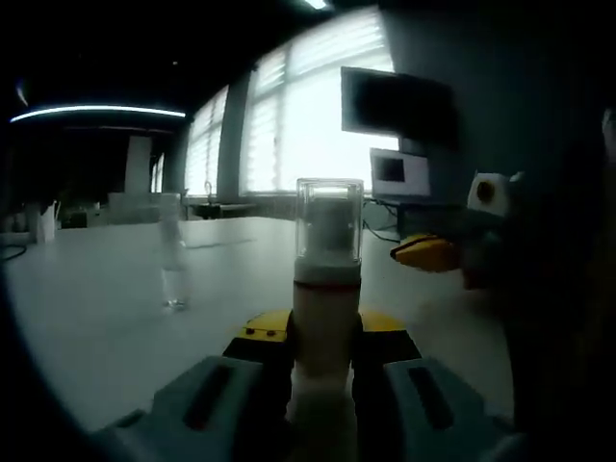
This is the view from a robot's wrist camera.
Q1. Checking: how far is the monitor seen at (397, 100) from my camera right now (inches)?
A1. approximately 30.3 in

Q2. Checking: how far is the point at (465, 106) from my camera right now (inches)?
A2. approximately 27.7 in

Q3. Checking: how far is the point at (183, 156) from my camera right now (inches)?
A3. approximately 134.9 in

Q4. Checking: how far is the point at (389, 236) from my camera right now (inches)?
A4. approximately 28.4 in

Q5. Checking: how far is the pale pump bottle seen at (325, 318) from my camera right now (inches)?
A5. approximately 3.4 in

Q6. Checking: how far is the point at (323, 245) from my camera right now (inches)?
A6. approximately 3.4 in

